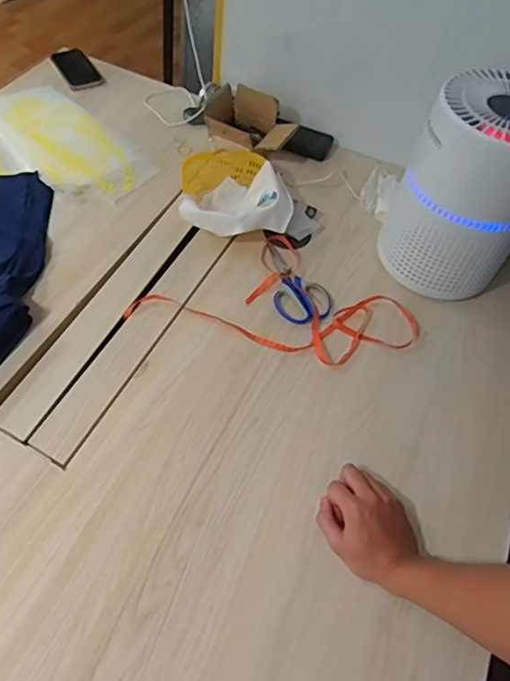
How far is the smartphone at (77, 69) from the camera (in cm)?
128.5
